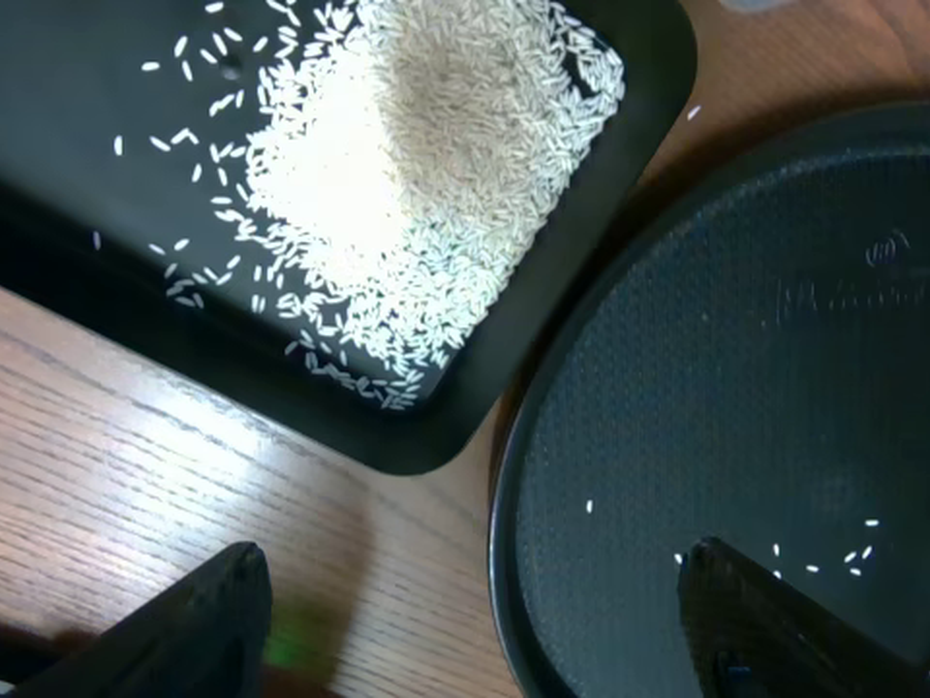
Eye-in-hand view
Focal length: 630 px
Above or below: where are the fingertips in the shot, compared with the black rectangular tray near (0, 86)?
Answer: below
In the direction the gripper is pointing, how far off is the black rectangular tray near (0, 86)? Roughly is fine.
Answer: about 15 centimetres
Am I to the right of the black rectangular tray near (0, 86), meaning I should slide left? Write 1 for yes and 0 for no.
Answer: 1
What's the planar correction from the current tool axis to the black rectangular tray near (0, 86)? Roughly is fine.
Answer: left by 16 centimetres and up by 6 centimetres
